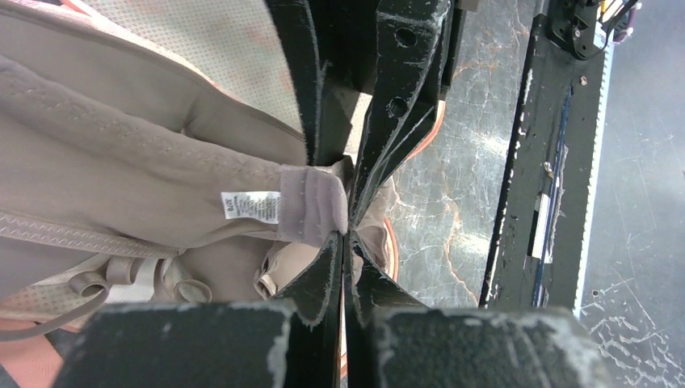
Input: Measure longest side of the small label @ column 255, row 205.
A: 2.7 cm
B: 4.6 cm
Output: A
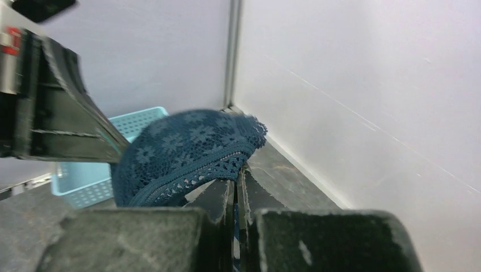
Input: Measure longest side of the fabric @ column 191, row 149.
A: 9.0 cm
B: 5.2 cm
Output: A
